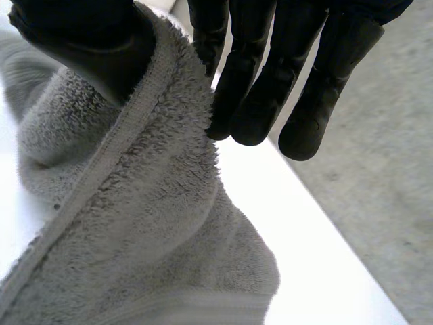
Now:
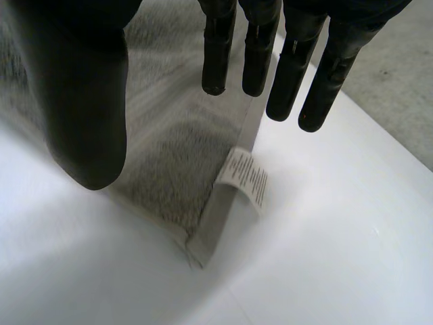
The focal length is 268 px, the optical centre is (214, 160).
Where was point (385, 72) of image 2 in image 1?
[334, 174]
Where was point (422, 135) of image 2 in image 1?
[357, 231]
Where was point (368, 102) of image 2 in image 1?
[319, 194]
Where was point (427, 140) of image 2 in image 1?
[361, 236]
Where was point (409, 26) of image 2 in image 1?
[353, 144]
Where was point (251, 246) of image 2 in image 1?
out of view
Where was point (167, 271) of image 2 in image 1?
out of view
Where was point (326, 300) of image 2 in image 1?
out of view
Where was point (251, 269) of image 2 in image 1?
out of view
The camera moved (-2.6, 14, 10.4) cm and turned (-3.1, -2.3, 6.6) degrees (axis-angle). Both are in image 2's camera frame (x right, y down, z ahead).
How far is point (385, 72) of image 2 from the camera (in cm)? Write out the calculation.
In image 1: (334, 174)
Lens distortion: small
Without the rotation = (334, 174) rotated by (3.1, 2.3, -6.6) degrees = (347, 145)
Parallax in y = 145 - 72 = 73 px
Pixels from centre = 145 - 160 = -15 px
Depth = (focal length * move down - pixels from centre * move ahead) / parallax = (268 * 14 - (-15) * 10.4) / 73 = (3752 - (-156)) / 73 = 3908 / 73 = 53.5 cm
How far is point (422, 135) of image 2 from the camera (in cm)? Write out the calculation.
In image 1: (357, 231)
Lens distortion: small
Without the rotation = (357, 231) rotated by (3.1, 2.3, -6.6) degrees = (376, 200)
Parallax in y = 200 - 135 = 65 px
Pixels from centre = 200 - 160 = 40 px
Depth = (focal length * move down - pixels from centre * move ahead) / parallax = (268 * 14 - 40 * 10.4) / 65 = (3752 - 416) / 65 = 3336 / 65 = 51.3 cm
